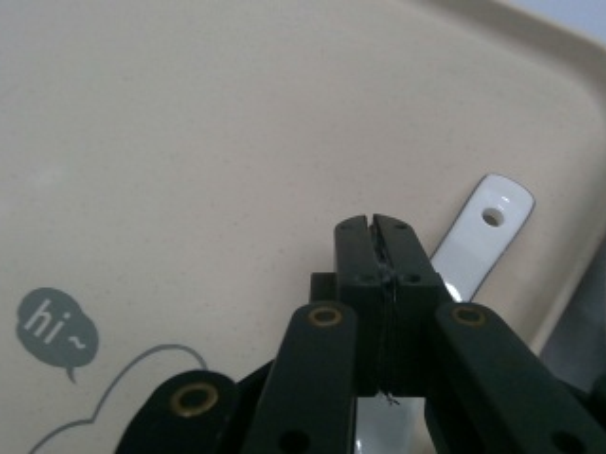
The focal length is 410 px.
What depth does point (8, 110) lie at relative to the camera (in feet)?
0.563

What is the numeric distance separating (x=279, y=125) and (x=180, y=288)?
6.6 centimetres

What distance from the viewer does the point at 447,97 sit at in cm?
14.6

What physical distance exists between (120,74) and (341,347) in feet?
0.517

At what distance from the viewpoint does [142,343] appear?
126 mm

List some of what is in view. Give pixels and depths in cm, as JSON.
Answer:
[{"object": "white spoon", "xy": [487, 231], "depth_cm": 12.4}]

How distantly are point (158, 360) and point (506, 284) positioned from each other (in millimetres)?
105

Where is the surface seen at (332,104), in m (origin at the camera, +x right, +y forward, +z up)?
(0.011, 0.151, 0.045)

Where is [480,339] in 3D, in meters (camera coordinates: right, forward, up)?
(0.027, 0.060, -0.017)

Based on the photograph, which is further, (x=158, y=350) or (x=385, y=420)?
(x=158, y=350)

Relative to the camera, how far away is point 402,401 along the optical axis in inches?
3.43

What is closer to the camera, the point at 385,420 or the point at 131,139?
the point at 385,420

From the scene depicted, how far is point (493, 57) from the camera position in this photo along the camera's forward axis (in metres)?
0.149

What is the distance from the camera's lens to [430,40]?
0.514 feet

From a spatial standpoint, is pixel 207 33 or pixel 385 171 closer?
pixel 385 171

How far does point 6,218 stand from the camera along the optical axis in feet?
0.495

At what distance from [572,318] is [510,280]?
20mm

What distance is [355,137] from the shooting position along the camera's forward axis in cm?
14.4
